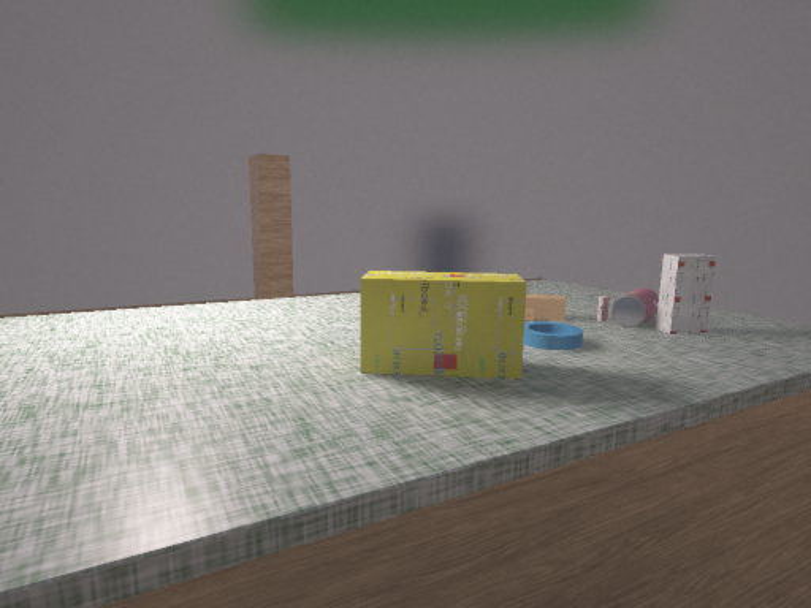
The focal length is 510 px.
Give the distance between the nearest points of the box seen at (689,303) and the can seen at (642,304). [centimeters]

approximately 1.5 cm

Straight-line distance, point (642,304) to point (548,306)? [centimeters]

approximately 17.8 cm

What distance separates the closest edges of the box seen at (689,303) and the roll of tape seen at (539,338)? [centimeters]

approximately 20.3 cm

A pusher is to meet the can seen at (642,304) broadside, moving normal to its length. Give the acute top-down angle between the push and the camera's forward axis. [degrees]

approximately 51°

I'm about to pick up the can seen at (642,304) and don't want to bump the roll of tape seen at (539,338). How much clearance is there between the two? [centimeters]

approximately 15.8 cm

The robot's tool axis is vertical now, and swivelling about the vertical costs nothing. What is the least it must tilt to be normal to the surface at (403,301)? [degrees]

approximately 90°

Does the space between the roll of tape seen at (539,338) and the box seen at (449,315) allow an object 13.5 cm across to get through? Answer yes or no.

no

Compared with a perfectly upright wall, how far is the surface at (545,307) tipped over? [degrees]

approximately 0°

